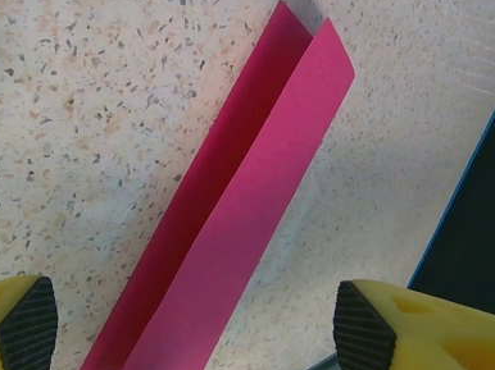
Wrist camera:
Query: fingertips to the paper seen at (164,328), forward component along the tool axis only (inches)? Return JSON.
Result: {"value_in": 3.2}
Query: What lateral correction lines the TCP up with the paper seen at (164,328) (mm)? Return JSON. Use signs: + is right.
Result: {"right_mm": -13}
